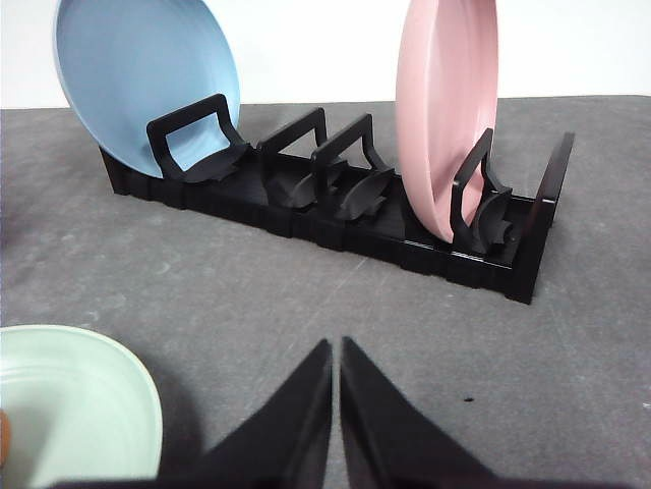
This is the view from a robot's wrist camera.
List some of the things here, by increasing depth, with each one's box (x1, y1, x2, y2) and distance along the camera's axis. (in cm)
- orange object: [0, 410, 11, 468]; 21.7 cm
- light green plate: [0, 326, 162, 489]; 24.8 cm
- pink plate: [396, 0, 498, 242]; 35.5 cm
- light blue plate: [54, 0, 240, 177]; 42.8 cm
- black dish rack: [101, 94, 575, 304]; 43.1 cm

